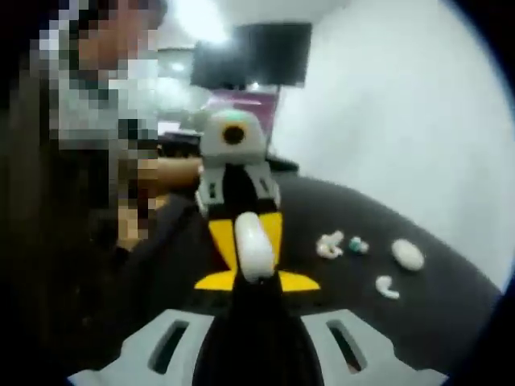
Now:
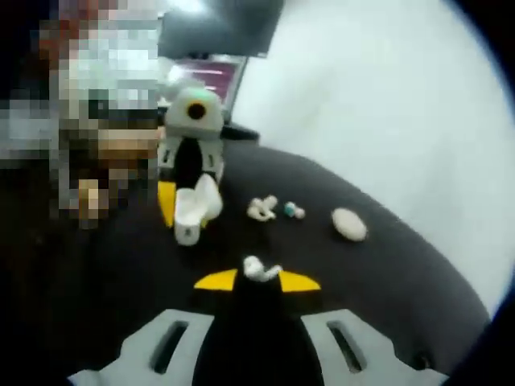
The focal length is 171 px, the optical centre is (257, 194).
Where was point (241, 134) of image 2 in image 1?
[282, 165]
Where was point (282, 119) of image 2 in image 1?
[322, 149]
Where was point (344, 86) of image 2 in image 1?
[379, 110]
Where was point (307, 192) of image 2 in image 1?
[362, 224]
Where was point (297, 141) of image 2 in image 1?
[338, 171]
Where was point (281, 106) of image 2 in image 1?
[319, 136]
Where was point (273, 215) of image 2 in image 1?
[340, 252]
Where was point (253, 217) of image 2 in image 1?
[324, 255]
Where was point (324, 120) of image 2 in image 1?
[364, 147]
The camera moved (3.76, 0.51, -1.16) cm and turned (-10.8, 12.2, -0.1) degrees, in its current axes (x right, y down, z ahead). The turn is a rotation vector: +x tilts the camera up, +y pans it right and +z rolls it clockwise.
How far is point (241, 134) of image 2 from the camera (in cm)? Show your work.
Same point in image 1: (282, 165)
Lens distortion: small
Corrected for the turn = (282, 165) rotated by (10.8, -12.2, 0.1) degrees = (246, 131)
Parallax in x = 246 - 241 = 5 px, too small to triangulate
Estimated depth ≈ 133.4 cm
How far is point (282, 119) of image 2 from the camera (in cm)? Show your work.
Same point in image 1: (322, 149)
Lens distortion: too large to triangulate
Estimated depth ≈ 105.0 cm
